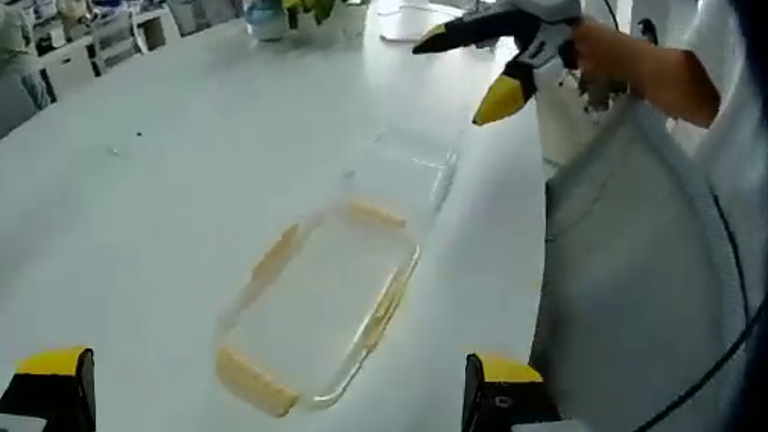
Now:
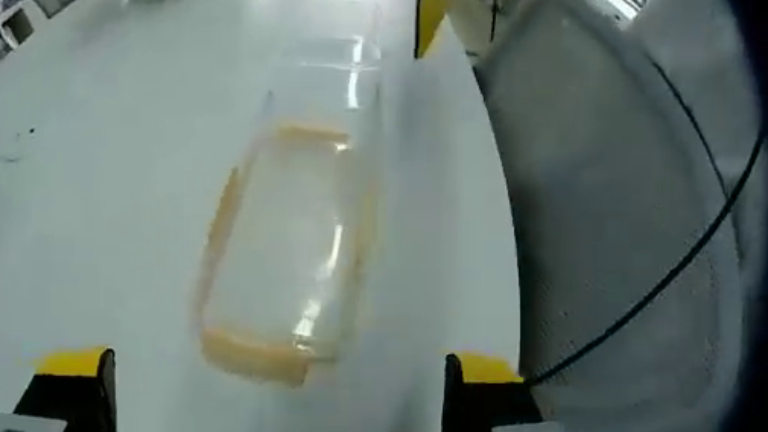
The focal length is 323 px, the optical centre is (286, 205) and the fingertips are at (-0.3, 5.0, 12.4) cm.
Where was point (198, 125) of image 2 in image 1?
[282, 179]
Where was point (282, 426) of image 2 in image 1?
out of view
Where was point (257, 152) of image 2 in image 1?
[323, 218]
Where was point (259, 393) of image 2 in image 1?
[254, 420]
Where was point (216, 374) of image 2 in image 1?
[224, 395]
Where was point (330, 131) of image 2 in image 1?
[390, 215]
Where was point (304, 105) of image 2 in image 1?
[378, 189]
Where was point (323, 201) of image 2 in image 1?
[365, 272]
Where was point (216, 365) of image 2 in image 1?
[225, 387]
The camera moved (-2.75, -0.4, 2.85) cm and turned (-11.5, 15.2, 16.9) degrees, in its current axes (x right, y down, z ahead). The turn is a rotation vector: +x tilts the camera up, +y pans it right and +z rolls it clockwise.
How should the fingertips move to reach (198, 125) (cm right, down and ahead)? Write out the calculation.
Same point in image 1: (282, 179)
Lens distortion: too large to triangulate
Depth ~ 31.0 cm
Right of the camera ~ -8.8 cm
Down from the camera ~ -8.1 cm
From the fingertips = (right, down, depth) - fingertips = (-8.8, -8.1, 31.0) - (-0.3, 5.0, 12.4) = (-8.5, -13.1, 18.6) cm
Between the fingers? no
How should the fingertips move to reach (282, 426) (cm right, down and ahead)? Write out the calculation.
Same point in image 1: out of view, so can't triangulate
Depth ~ 16.2 cm
Right of the camera ~ -0.2 cm
Down from the camera ~ 13.3 cm
From the fingertips = (right, down, depth) - fingertips = (-0.2, 13.3, 16.2) - (-0.3, 5.0, 12.4) = (0.1, 8.3, 3.8) cm
Between the fingers? no
